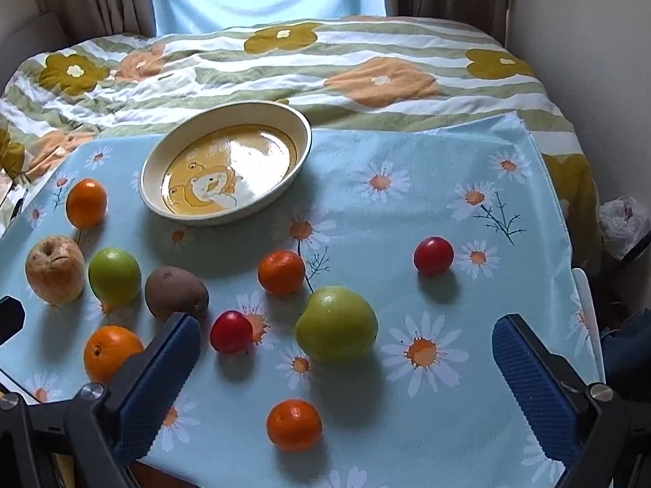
Using screen coordinates where y increases downward, is the dy needed to move a cursor from the red plum to the small mandarin near (294,424) positive or negative?

positive

Which way would you flick the red plum, right or left from the camera's view, to shrink its gap to the green apple?

right

In a mirror-image copy of this photo, is the green apple to the left or right of the red plum?

left

If this image were a map with north pointing up, which of the red plum or the small mandarin near (294,424) would lie further north?

the red plum

